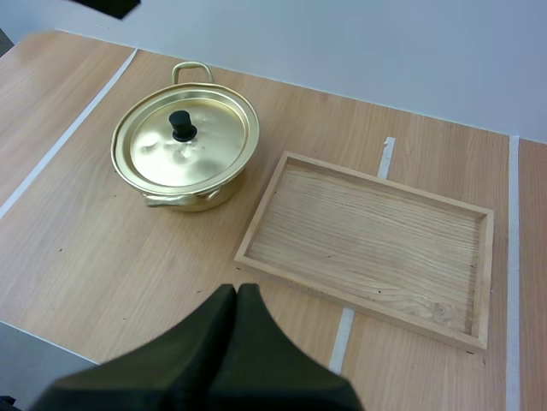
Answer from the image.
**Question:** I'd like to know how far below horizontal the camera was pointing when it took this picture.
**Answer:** 60°

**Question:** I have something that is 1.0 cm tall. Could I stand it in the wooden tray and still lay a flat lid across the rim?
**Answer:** yes

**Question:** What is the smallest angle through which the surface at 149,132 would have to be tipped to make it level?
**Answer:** 12°

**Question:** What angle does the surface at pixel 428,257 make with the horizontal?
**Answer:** 0°

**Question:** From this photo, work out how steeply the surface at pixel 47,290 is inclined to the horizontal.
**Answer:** 0°

